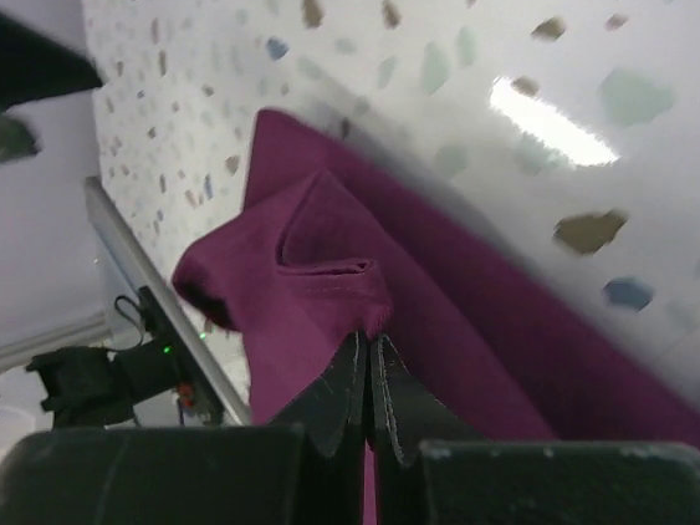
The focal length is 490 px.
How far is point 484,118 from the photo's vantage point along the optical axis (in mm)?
188

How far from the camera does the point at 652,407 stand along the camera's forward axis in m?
0.156

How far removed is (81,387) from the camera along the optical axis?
0.497 m

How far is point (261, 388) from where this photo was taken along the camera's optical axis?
0.266 metres

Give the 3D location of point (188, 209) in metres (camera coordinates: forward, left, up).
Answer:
(0.449, 0.145, 0.047)

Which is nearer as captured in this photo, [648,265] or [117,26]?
[648,265]

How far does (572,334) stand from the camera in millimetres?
173

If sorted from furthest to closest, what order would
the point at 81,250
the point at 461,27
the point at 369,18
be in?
the point at 81,250, the point at 369,18, the point at 461,27

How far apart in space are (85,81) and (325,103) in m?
0.110

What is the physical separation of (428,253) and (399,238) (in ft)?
0.047

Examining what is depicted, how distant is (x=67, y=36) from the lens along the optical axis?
0.561 metres

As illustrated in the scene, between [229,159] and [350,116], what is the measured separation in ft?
0.466

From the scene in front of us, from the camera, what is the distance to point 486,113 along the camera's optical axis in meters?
0.187

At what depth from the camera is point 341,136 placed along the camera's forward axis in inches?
10.10

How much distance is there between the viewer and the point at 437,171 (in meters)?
0.214

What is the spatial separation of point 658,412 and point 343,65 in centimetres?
19.8

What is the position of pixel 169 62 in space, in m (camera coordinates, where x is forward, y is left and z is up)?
(0.390, 0.139, 0.154)

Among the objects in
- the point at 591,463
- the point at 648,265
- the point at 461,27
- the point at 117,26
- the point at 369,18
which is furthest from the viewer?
the point at 117,26

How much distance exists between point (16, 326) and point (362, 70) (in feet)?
2.637

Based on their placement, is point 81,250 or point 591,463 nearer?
point 591,463

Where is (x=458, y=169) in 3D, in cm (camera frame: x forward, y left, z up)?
(20.5, -4.6, 3.9)

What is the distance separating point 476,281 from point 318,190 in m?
0.072

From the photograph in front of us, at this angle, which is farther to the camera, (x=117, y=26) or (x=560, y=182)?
(x=117, y=26)
